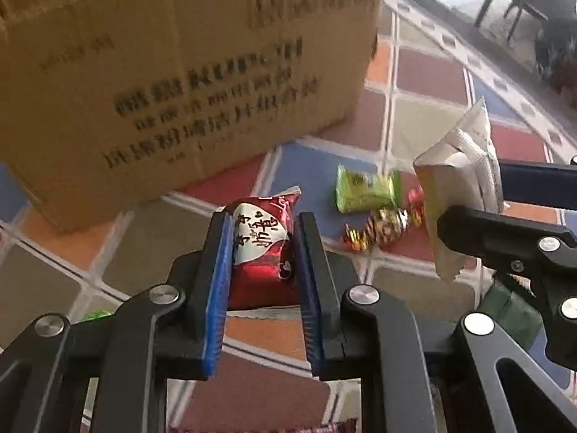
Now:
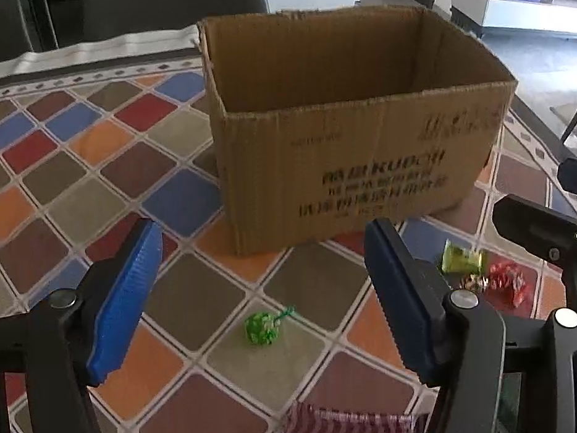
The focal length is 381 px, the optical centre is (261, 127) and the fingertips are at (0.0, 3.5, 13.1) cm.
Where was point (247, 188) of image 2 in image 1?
[11, 142]
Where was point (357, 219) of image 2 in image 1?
[203, 159]
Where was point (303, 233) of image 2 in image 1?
[129, 190]
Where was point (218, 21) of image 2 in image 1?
out of view
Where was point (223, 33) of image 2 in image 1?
out of view
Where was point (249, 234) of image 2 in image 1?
[53, 204]
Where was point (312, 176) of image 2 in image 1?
[98, 107]
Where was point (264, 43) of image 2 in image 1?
out of view
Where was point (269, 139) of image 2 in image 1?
[5, 65]
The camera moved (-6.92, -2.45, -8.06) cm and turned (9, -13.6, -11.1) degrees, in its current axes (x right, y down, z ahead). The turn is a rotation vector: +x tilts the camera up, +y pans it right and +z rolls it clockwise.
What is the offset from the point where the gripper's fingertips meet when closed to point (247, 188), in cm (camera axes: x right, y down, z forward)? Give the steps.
Same point in image 1: (11, 142)
Lens distortion: too large to triangulate
Estimated depth ~ 25.3 cm
Right of the camera = (x - centre x) * depth / focal length = (247 - 261) * 25.3 / 381 = -0.9 cm
Down from the camera = (y - centre y) * depth / focal length = (188 - 127) * 25.3 / 381 = 4.1 cm
From the fingertips = (right, down, depth) - fingertips = (-0.9, 4.1, 25.3) - (0.0, 3.5, 13.1) = (-0.9, 0.6, 12.2) cm
Between the fingers? no
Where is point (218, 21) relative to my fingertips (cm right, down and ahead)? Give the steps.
Same point in image 1: out of view, so can't triangulate
Estimated depth ~ 32.5 cm
Right of the camera ~ -3.8 cm
Down from the camera ~ -9.3 cm
From the fingertips = (right, down, depth) - fingertips = (-3.8, -9.3, 32.5) - (0.0, 3.5, 13.1) = (-3.8, -12.8, 19.4) cm
Between the fingers? no
